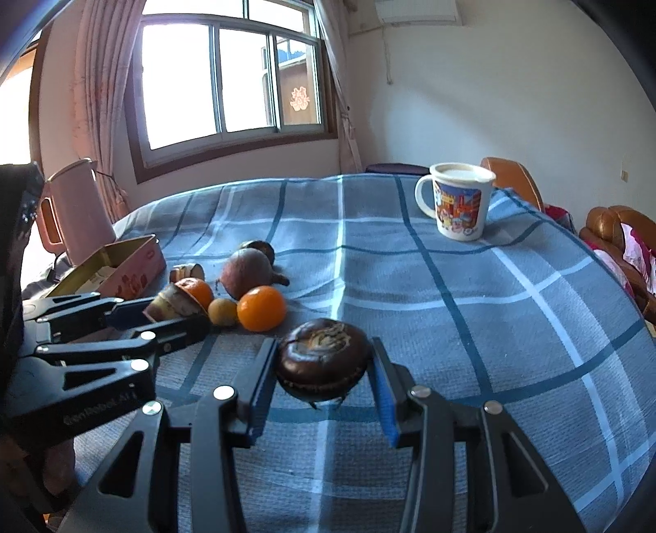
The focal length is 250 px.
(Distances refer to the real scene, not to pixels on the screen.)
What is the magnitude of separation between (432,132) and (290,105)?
1.344 meters

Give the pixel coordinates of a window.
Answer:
(230, 82)

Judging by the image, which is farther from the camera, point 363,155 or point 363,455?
point 363,155

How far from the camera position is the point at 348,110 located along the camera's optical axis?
207.5 cm

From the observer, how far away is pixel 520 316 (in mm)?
175

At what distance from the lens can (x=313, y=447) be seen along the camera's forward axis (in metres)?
0.114

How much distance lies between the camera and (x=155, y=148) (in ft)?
3.286

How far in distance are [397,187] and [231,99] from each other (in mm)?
1595

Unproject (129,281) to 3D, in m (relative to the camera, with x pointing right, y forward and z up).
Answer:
(-0.233, 0.241, -0.001)

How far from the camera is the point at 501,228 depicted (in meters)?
0.295

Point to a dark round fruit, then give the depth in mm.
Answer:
(323, 359), 95 mm

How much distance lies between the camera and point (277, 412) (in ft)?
0.450

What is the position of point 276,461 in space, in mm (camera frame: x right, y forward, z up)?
(-23, 109, -98)

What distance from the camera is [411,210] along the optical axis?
385 millimetres

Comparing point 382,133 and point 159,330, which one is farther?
point 382,133

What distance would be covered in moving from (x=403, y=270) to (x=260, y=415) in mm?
225

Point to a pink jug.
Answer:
(78, 209)

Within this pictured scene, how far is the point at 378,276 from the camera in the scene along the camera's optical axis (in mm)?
255

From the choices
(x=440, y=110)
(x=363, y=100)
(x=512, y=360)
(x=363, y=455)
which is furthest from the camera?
(x=363, y=100)

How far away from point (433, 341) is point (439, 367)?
0.026 metres
